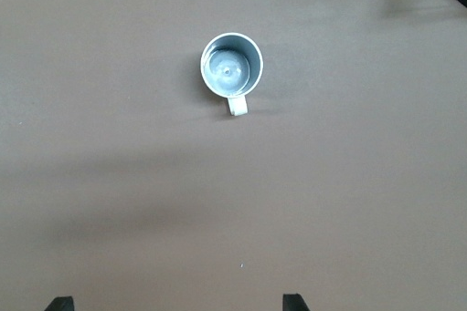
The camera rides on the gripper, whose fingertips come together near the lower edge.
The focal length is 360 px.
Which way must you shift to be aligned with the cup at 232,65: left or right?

Right

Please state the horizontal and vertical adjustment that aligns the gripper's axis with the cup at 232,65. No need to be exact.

Right: 0.06 m, up: 0.18 m

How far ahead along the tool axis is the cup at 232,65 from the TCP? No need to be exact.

~0.40 m

